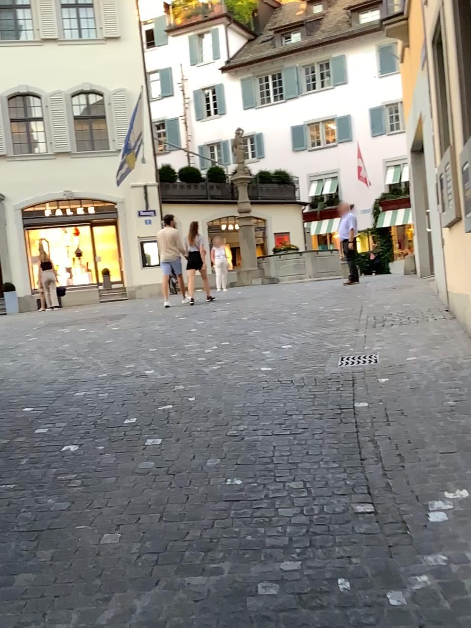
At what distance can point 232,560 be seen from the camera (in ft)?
10.3

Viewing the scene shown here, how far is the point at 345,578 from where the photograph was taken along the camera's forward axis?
9.54ft

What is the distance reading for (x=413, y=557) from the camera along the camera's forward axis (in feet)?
9.94

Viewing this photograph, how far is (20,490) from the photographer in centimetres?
421

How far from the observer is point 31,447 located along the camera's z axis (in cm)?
496

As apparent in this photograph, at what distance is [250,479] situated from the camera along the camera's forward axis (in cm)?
407

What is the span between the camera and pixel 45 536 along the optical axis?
3.56 meters

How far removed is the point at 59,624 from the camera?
2749mm

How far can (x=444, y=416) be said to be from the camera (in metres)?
4.88
